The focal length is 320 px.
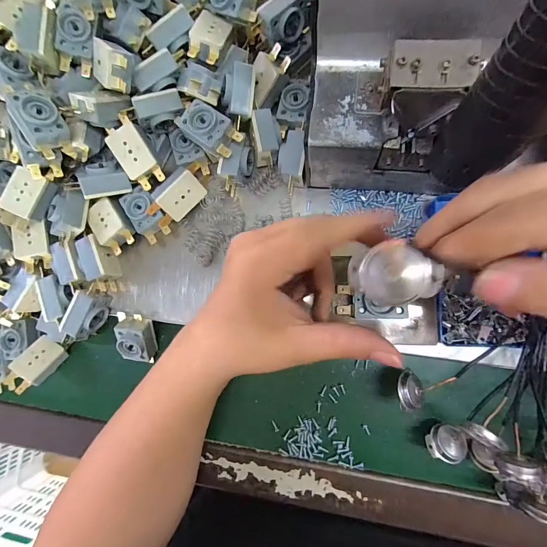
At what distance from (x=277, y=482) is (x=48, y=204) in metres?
0.302

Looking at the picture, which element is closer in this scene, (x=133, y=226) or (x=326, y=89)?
(x=326, y=89)

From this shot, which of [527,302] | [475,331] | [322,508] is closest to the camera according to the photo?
[527,302]

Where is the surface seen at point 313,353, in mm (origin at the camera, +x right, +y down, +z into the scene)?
(22, 44, 179)

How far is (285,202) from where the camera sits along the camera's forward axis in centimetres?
27.2

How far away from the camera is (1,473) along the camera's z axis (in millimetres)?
999

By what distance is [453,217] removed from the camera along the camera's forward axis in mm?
134

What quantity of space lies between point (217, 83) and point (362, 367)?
25.7cm

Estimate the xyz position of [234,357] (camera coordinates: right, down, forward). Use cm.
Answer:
(-2.4, 5.1, 19.8)

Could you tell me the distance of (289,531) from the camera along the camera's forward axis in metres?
0.265

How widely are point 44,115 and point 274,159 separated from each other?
0.562 feet

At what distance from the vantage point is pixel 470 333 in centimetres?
23.7

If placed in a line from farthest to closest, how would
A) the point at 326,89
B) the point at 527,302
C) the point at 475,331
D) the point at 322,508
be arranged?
the point at 322,508 → the point at 475,331 → the point at 326,89 → the point at 527,302

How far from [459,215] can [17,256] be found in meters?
0.320

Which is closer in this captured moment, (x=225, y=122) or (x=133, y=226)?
(x=225, y=122)

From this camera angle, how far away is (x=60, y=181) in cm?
27.0

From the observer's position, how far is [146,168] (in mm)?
261

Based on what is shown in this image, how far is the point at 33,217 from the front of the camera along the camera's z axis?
264mm

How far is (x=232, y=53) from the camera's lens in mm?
272

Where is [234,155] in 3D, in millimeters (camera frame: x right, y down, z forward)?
(-31, -95, 259)

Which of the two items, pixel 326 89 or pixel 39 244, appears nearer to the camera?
pixel 326 89

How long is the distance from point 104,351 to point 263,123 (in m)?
0.259

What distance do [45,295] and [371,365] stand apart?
0.279 m
